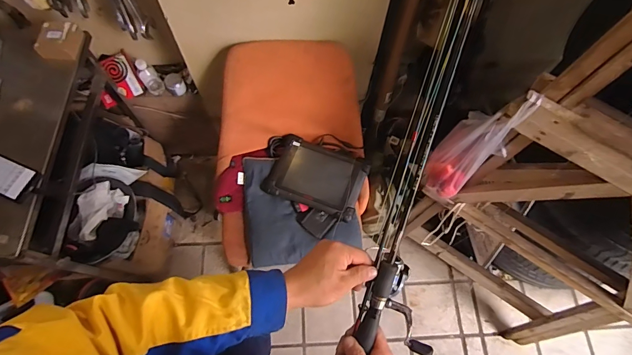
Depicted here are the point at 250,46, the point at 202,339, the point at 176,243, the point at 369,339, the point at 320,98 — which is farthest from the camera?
the point at 176,243

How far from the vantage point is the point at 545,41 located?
3.913ft

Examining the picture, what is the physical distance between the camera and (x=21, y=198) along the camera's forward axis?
806 millimetres

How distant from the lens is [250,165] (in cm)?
123.1

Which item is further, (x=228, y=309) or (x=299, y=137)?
(x=299, y=137)

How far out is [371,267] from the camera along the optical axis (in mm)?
520

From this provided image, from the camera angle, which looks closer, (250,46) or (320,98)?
(250,46)

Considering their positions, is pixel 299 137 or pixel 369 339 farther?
pixel 299 137

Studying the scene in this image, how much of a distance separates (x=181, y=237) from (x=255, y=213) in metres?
0.58

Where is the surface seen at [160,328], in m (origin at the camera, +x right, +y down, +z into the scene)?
(-0.174, 0.168, 0.404)

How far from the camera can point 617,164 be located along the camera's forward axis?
0.67 meters

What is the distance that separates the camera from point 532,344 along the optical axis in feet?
4.74

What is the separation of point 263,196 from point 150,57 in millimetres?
643

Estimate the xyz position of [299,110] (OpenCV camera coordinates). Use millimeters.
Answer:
(-54, -221, 1200)

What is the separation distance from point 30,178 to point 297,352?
1106mm

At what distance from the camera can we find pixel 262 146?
4.091 feet

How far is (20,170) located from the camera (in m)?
0.82

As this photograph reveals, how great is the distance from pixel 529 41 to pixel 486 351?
117.5 cm

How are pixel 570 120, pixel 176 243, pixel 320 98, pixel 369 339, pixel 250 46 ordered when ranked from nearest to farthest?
1. pixel 369 339
2. pixel 570 120
3. pixel 250 46
4. pixel 320 98
5. pixel 176 243

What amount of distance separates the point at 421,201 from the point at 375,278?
737 millimetres

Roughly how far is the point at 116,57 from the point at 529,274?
174.4cm

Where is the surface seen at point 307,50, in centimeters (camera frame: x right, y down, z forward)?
(-2.6, -37.8, 108.1)

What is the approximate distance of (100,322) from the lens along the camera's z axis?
0.37 meters
